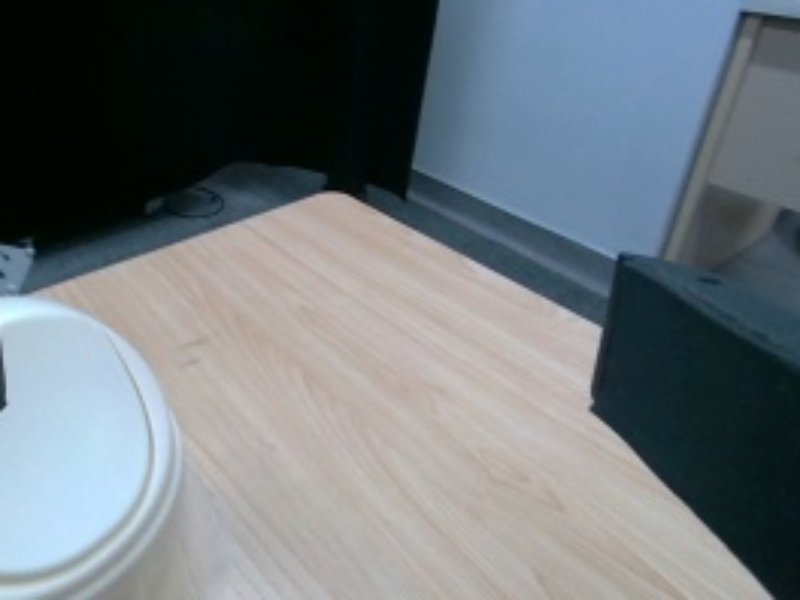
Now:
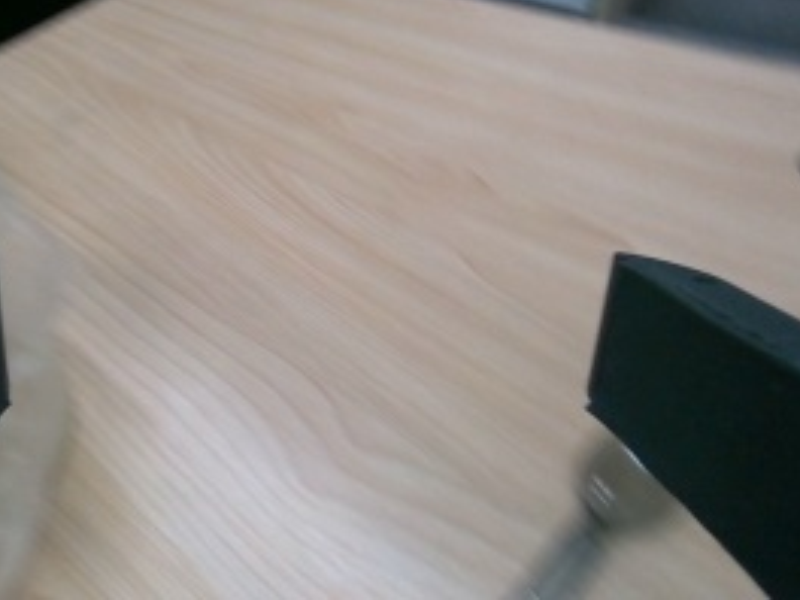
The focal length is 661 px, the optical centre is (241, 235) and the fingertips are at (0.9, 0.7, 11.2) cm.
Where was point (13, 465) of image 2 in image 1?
out of view
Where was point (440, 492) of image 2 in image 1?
out of view
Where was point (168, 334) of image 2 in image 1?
[276, 588]
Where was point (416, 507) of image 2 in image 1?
out of view
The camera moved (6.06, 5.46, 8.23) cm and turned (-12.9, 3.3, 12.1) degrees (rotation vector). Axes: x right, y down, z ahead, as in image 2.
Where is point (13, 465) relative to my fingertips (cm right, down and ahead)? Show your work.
Same point in image 1: out of view, so can't triangulate
Estimated depth ≈ 23.6 cm
Right of the camera = (x - centre x) · depth / focal length = (13 - 241) · 23.6 / 661 = -8.1 cm
Down from the camera = (y - centre y) · depth / focal length = (465 - 235) · 23.6 / 661 = 8.2 cm
Offset = (right, down, depth) - fingertips = (-8.1, 8.2, 23.6) - (0.9, 0.7, 11.2) = (-9.0, 7.5, 12.4) cm
Would closing now pinch that exact spot? no
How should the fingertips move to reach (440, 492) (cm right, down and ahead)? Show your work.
Same point in image 1: out of view, so can't triangulate
Estimated depth ≈ 23.5 cm
Right of the camera = (x - centre x) · depth / focal length = (440 - 241) · 23.5 / 661 = 7.1 cm
Down from the camera = (y - centre y) · depth / focal length = (492 - 235) · 23.5 / 661 = 9.1 cm
Offset = (right, down, depth) - fingertips = (7.1, 9.1, 23.5) - (0.9, 0.7, 11.2) = (6.2, 8.4, 12.3) cm
Would closing now pinch that exact spot? no
